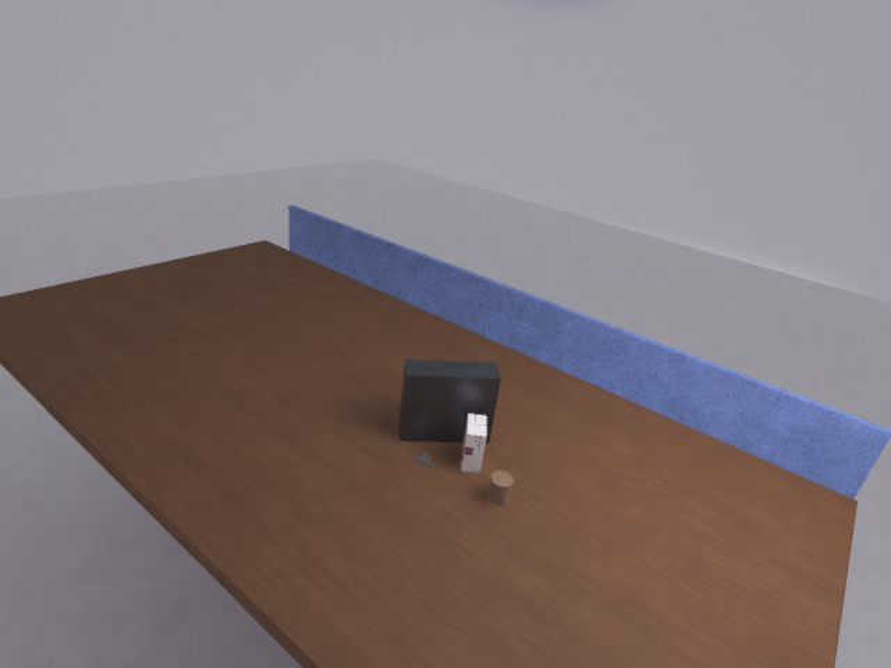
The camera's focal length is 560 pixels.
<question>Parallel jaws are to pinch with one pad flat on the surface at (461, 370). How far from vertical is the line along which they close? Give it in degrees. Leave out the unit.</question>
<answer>2</answer>
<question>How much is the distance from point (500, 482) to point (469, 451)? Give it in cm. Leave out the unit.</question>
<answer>8.4</answer>
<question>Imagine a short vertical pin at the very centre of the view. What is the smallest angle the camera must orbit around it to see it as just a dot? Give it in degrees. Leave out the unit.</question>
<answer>63</answer>
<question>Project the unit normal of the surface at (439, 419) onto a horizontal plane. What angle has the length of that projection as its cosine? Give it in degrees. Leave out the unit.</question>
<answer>0</answer>
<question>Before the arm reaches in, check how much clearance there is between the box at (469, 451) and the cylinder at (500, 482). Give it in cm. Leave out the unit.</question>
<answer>4.4</answer>
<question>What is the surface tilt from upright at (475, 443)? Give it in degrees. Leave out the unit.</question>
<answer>0</answer>
